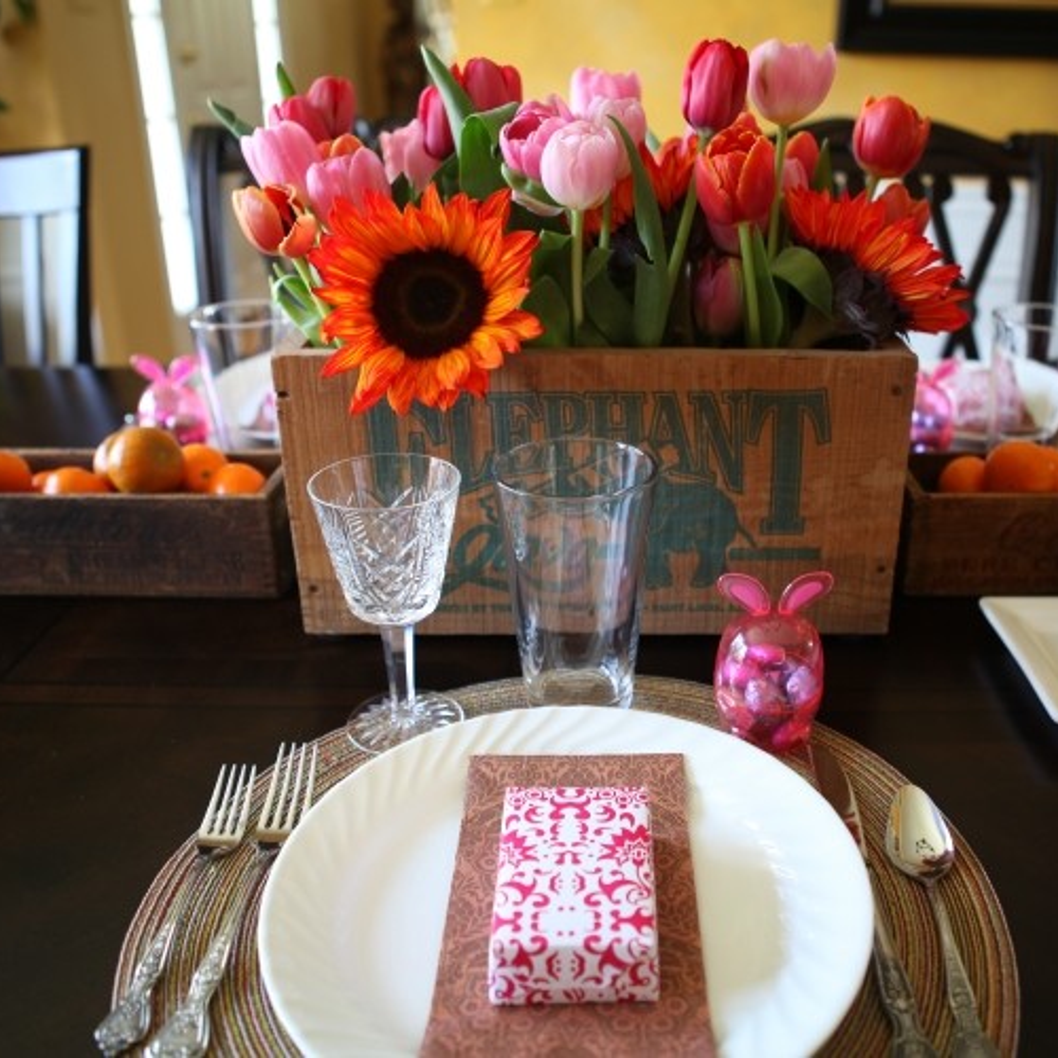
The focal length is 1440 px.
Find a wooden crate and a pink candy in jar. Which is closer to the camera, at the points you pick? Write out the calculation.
Wooden crate: at (712, 443), depth ≈ 99.8 cm
Pink candy in jar: at (771, 663), depth ≈ 90.2 cm
Depths: 90.2 < 99.8
Closer: pink candy in jar
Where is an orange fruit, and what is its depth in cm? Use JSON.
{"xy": [1027, 468], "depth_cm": 109.4}
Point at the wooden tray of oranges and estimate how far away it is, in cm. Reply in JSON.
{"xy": [89, 527], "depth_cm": 106.8}
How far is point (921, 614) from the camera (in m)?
1.086
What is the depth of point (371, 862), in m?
0.793
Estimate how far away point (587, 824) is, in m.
0.756
